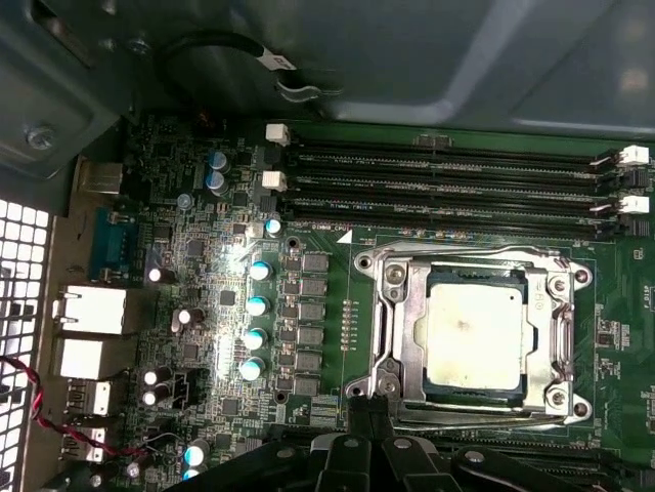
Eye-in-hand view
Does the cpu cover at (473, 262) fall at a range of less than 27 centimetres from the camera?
Yes.

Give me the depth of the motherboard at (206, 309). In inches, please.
7.0

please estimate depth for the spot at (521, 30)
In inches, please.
4.7

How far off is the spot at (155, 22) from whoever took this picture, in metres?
0.124

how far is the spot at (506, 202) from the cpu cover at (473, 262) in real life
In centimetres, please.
3.1

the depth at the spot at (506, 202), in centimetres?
17.7

